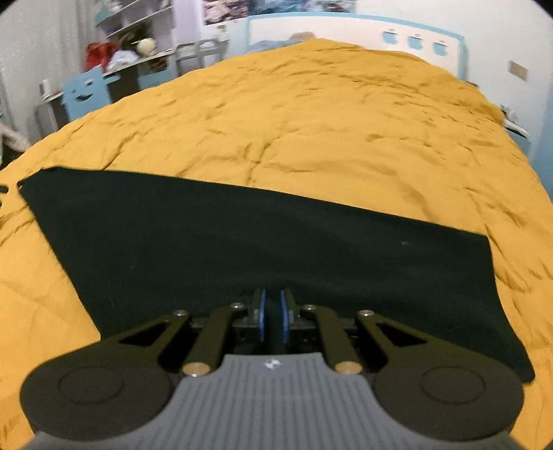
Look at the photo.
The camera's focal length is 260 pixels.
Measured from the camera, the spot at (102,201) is 12.1 inches away.
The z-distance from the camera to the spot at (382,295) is 7.1 inches.
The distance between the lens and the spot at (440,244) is 8.4 inches.
